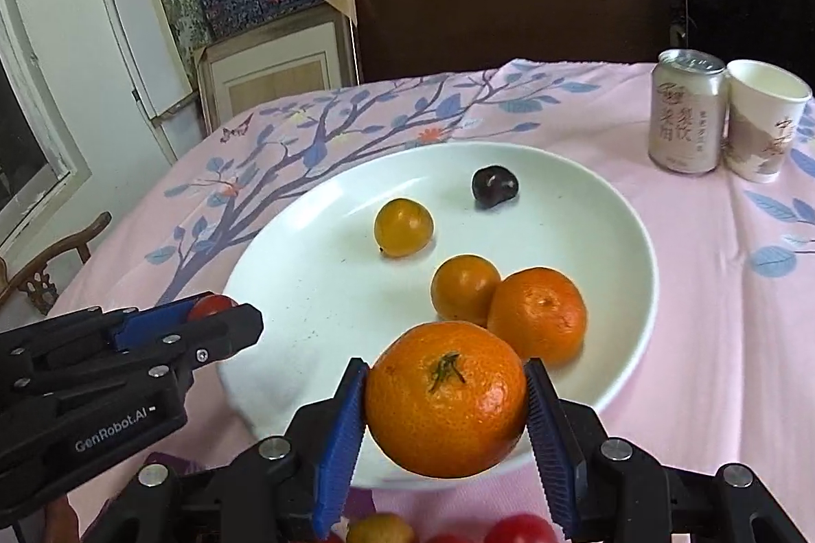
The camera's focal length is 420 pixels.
In reality, the large orange @ (446, 387) is 4 centimetres wide.
The distance from the camera to the white oval plate comes out to 26 centimetres.
The distance from the camera to the paper cup is 22 centimetres.
